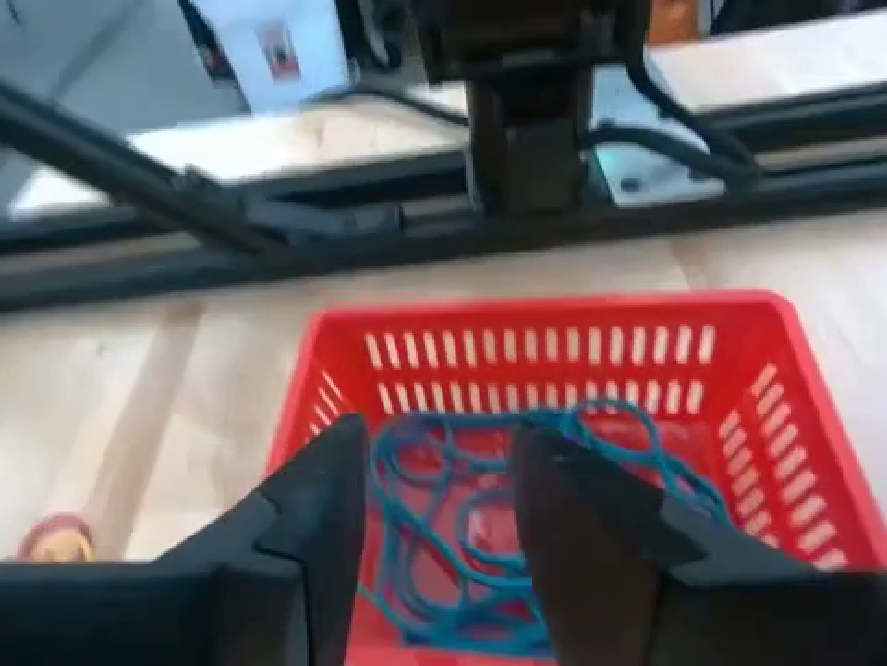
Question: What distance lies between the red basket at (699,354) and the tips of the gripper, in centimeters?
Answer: Roughly 12.9 cm.

